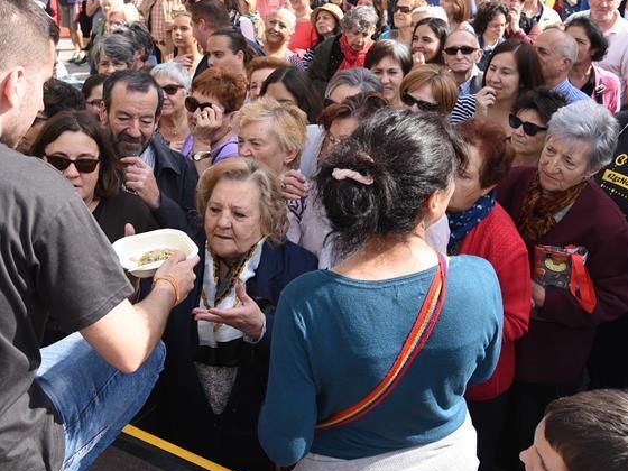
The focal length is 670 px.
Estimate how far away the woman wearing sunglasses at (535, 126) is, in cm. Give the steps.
Edges: (551, 89), (511, 166)
Physical size ≈ 42.5 cm
Size in pixels = √((551 − 511)² + (166 − 89)²) = 87 px
Depth = focal length × physical size / size in pixels = 670 × 42.5 / 87 = 327.3 cm
